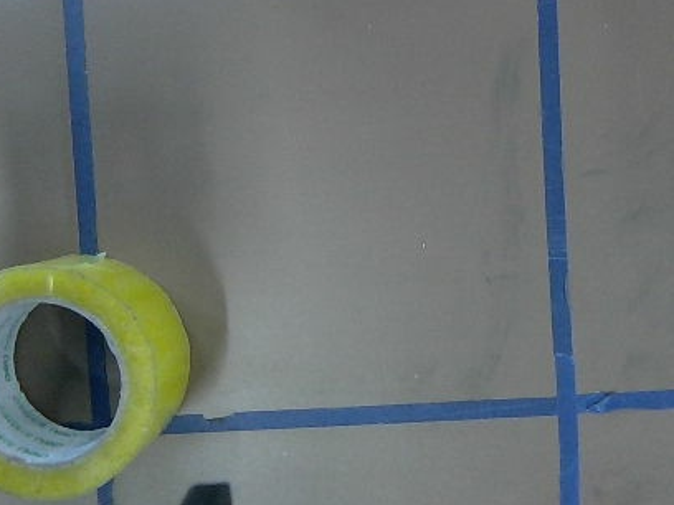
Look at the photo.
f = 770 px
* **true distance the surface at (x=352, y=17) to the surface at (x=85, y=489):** 26.3 cm
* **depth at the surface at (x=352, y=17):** 38.7 cm
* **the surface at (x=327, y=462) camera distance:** 41.3 cm
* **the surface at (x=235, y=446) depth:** 41.9 cm
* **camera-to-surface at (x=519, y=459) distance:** 40.1 cm
